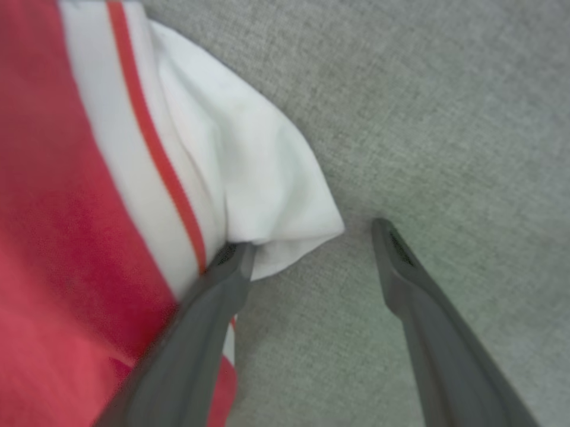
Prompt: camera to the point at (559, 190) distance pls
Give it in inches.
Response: The camera is 3.1 inches from the point at (559, 190).

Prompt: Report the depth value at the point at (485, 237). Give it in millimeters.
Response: It's about 87 millimeters away.

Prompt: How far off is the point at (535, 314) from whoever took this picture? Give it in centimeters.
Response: Estimated at 9.6 centimeters.

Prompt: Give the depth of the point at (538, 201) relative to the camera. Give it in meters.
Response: It's roughly 0.081 meters from the lens.

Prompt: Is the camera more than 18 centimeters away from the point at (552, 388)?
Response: No

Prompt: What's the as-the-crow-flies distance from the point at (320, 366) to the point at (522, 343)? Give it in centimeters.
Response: Looks like 7.9 centimeters.

